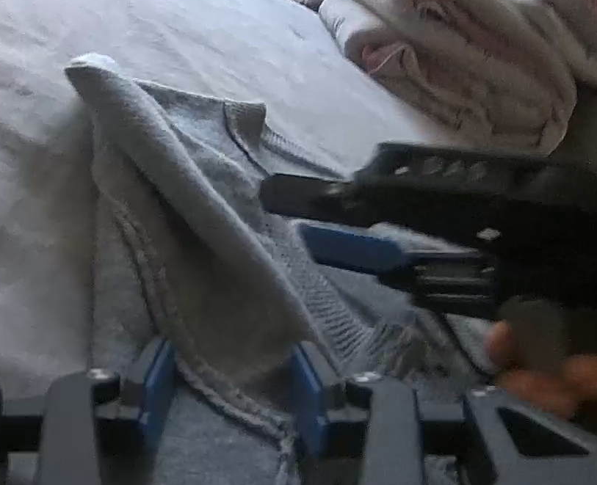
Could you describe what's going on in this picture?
A grey garment with ribbed edging lies partly folded on a pale fabric surface, with a bundle of folded cloth behind it. A black gripper with blue pads reaches in from the right with a hand behind it, and another pair of dark jaws with blue pads sits along the bottom edge.
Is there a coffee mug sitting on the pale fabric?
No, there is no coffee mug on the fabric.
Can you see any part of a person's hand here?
Yes, some fingers are visible at the right side.
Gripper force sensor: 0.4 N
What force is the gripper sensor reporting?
The gripper force sensor reports 0.4 N.
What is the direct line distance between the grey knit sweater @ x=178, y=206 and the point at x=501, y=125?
Approximately 96.0 cm
